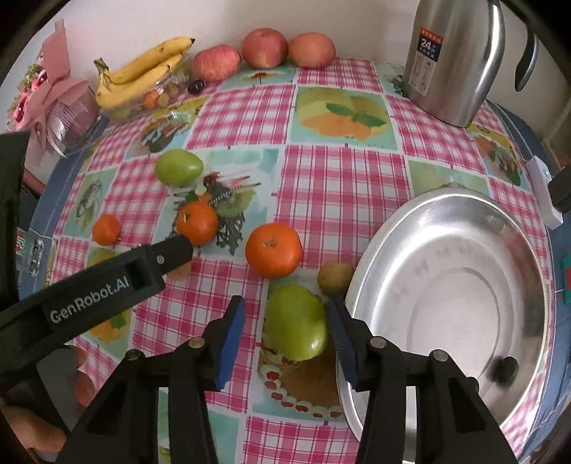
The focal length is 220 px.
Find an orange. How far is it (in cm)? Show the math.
Position in the image: (274, 250)
Endpoints: (246, 260), (300, 241)
Apparent span = √((300 - 246)² + (260 - 241)²) = 57 px
True span ≈ 3.9 cm
Depth = focal length × true span / apparent span = 220 × 3.9 / 57 = 15.1 cm
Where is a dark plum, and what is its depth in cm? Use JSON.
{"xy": [196, 86], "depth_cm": 25.7}
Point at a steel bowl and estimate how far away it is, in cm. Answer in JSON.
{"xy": [449, 286], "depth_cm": 14.3}
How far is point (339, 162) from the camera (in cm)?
19.1
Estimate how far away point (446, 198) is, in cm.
13.4
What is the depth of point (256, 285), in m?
0.17
